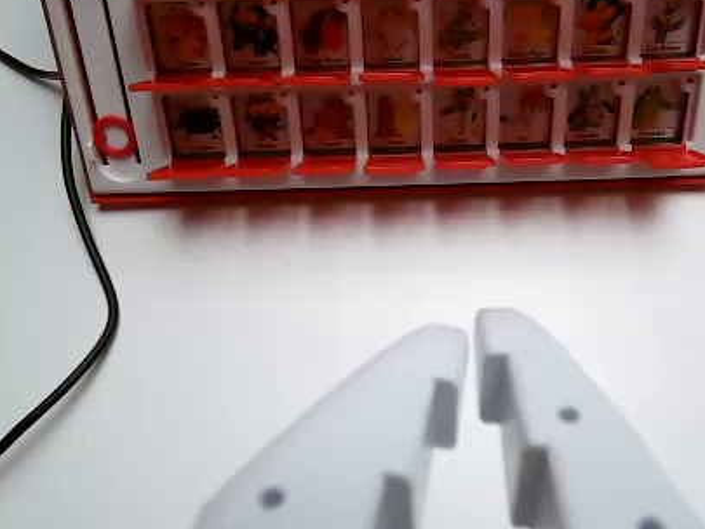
the point at column 375, row 474/the point at column 596, row 138 closer to camera ... the point at column 375, row 474
farther one between the point at column 241, row 228 and the point at column 396, row 423 ... the point at column 241, row 228
the red-and-white game board at column 402, row 37 depth estimate ... 0.272 meters
the point at column 695, row 202 depth value ... 0.285 meters
the point at column 601, row 136 depth (from camera) ... 0.282 meters
